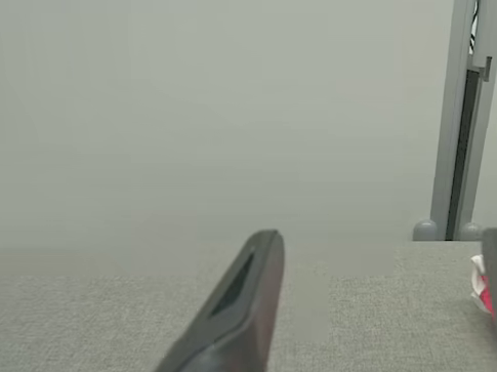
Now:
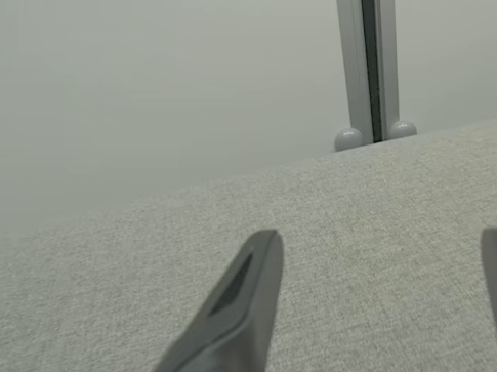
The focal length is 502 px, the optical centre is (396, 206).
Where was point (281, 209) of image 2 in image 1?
[374, 274]
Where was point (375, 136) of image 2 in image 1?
[448, 232]
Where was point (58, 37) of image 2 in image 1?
[232, 109]
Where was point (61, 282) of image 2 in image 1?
hidden
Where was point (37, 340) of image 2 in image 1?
hidden
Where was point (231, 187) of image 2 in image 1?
[340, 250]
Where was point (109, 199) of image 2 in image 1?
[228, 233]
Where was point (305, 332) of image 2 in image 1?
[380, 352]
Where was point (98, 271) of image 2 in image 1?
hidden
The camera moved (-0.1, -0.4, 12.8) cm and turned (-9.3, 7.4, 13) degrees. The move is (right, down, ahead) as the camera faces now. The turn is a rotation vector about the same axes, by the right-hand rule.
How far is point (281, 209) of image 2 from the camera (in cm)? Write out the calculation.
Same point in image 1: (374, 274)
Lens distortion: small
Without the rotation = (374, 274) rotated by (9.3, -7.4, -13) degrees = (316, 204)
Disparity in x = 316 - 281 = 35 px
Pixels from centre = 316 - 396 = -80 px
Depth = (focal length × move right - pixels from centre × move ahead) / disparity = (502 × (-0.1) - (-80) × 12.8) / 35 = (-50.2 - (-1024)) / 35 = 973.8 / 35 = 27.8 cm
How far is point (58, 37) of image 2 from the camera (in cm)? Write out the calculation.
Same point in image 1: (232, 109)
Lens distortion: too large to triangulate
Estimated depth ≈ 52.0 cm
